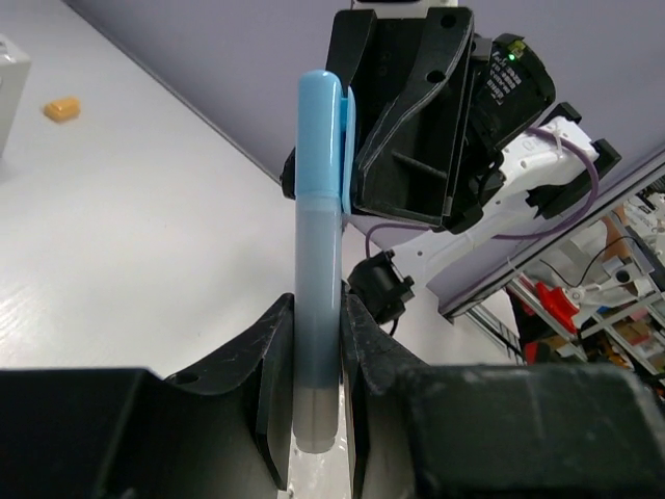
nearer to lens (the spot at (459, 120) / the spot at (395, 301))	spot at (459, 120)
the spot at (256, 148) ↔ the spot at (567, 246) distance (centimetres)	64.8
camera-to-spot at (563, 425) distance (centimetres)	3.2
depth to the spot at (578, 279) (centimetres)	81.3
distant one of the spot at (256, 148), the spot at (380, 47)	spot at (256, 148)
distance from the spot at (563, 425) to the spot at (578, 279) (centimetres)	91.3
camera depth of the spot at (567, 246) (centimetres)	79.7
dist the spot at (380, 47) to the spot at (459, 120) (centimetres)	5.5
